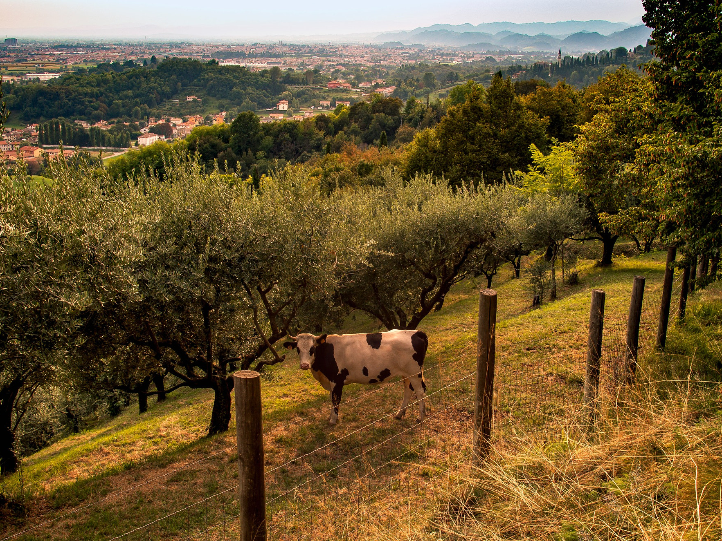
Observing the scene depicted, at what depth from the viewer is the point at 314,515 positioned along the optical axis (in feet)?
23.4

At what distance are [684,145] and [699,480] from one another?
23.8 ft

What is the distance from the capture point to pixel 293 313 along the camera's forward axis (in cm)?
1282

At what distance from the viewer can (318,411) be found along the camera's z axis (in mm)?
13048

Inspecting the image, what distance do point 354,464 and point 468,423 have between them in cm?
241

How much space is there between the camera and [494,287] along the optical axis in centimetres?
3129

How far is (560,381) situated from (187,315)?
28.1ft

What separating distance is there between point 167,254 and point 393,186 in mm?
22707

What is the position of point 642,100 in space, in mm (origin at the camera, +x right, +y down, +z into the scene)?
(8929, -5403, 15199)

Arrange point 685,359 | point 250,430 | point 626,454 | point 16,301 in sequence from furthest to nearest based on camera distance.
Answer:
1. point 685,359
2. point 16,301
3. point 626,454
4. point 250,430

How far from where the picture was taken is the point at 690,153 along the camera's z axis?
916cm

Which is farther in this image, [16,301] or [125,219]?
[125,219]

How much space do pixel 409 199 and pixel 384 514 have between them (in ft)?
59.3

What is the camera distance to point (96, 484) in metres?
10.3

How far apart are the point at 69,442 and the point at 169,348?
7.31 metres

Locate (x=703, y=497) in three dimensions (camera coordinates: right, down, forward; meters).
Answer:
(3.22, 2.13, 4.50)

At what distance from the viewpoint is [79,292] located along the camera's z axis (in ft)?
27.0

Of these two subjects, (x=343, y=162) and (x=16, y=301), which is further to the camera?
(x=343, y=162)

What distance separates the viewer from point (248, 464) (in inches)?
165

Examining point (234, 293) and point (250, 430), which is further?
point (234, 293)

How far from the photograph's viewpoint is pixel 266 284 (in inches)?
464

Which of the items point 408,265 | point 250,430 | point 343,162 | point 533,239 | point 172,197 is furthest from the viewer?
point 343,162

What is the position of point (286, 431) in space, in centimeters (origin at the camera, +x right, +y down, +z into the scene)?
(-183, 392, 1167)
